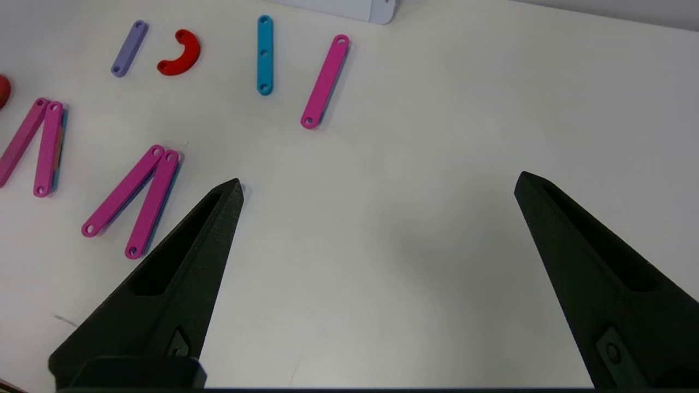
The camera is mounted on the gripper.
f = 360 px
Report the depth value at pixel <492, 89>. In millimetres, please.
That's 400 mm.
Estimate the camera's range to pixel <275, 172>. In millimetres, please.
That's 401 mm.
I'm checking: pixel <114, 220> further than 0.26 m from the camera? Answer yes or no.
yes
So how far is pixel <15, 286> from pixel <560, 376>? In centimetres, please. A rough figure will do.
Close to 57 cm.
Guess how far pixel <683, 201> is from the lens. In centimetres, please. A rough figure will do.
Close to 34 cm.
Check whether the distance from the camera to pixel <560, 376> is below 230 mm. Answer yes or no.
no
